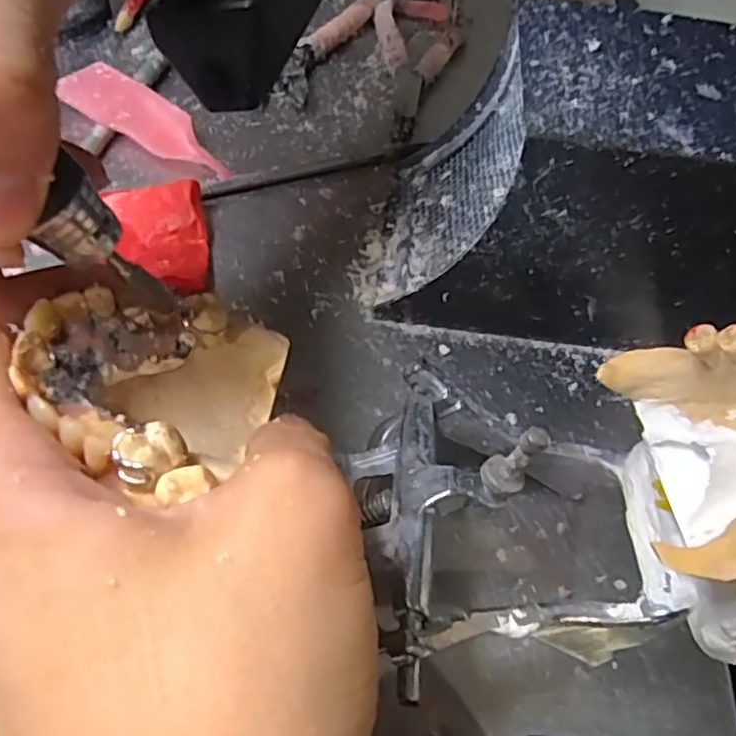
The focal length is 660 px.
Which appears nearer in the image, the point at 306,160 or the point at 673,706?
the point at 673,706

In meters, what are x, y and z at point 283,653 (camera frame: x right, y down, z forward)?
(-0.012, 0.042, 0.096)

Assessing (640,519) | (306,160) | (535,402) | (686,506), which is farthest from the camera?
(306,160)

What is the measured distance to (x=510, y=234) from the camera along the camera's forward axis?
207 millimetres

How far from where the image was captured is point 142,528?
107 millimetres

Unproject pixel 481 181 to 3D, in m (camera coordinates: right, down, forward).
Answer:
(0.041, -0.068, 0.241)

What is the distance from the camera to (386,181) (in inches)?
11.59

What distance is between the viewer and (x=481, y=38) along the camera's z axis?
15.00 inches

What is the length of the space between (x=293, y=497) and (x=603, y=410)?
6.07 inches

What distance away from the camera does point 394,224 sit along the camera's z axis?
0.899 ft

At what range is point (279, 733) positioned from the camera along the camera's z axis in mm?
91

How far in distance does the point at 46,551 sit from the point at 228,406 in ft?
0.208

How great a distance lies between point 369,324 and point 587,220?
0.086m

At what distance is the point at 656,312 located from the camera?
22.9 cm

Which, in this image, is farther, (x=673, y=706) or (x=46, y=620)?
(x=673, y=706)

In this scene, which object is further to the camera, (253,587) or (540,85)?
(540,85)

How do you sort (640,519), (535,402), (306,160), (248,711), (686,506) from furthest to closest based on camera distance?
1. (306,160)
2. (535,402)
3. (640,519)
4. (686,506)
5. (248,711)

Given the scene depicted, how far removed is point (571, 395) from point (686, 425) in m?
0.072

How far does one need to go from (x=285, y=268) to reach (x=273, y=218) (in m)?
0.029

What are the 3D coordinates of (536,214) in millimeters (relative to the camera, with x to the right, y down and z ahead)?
(51, -46, 200)

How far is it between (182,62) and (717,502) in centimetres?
17.9

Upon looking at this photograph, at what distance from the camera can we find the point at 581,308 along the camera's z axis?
231 millimetres

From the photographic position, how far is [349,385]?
0.230 metres
